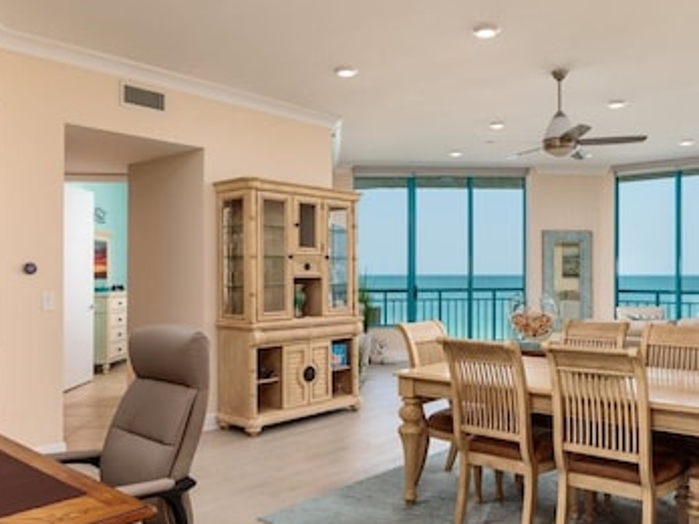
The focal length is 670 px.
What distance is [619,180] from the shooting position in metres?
8.96

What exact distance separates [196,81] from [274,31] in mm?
1314

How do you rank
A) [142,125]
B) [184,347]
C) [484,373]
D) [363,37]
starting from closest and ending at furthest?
[184,347]
[484,373]
[363,37]
[142,125]

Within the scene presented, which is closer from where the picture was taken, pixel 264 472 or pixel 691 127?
pixel 264 472

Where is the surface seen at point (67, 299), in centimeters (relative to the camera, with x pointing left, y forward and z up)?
(306, 749, -41)

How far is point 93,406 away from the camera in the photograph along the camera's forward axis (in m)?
6.45

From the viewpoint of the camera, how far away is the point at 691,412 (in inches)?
102

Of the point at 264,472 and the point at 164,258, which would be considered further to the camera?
the point at 164,258

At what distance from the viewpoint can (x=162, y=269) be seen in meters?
5.76

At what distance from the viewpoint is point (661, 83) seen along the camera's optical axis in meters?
5.02

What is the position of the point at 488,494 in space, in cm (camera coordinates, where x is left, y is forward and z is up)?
(-81, 377, -134)

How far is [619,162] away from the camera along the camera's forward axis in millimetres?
8617

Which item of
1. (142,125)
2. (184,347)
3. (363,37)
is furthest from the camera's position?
(142,125)

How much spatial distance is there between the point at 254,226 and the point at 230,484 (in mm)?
1976

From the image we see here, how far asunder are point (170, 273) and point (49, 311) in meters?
1.28

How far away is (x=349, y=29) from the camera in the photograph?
405 cm

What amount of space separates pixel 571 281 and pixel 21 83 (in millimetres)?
7102

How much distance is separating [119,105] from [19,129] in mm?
716

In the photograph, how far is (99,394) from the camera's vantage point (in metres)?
7.07

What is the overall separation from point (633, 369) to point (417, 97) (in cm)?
359

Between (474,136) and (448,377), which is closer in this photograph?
(448,377)

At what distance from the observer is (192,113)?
527 cm

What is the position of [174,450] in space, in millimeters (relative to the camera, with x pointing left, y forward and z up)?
(569, 2220, -618)
